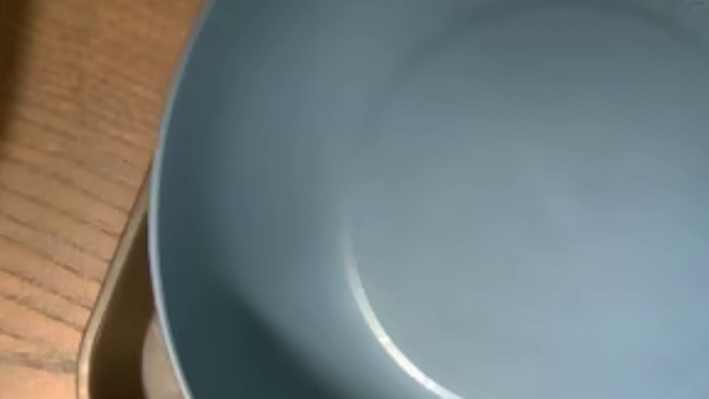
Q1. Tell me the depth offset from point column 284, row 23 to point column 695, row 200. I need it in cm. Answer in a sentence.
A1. That's about 3.3 centimeters.

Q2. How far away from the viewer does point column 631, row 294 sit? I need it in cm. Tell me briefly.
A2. Approximately 21.9 centimeters.

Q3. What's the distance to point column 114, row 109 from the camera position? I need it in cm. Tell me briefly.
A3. Looks like 21.5 centimeters.

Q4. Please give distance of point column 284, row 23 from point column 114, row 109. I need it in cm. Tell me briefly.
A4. About 5.9 centimeters apart.

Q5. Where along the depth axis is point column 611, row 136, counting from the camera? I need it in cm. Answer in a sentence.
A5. I'd say 21.6 centimeters.

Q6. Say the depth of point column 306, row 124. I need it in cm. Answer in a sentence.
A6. That's 20.2 centimeters.

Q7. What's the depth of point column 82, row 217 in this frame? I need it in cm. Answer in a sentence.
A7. Point column 82, row 217 sits about 21.6 centimeters away.

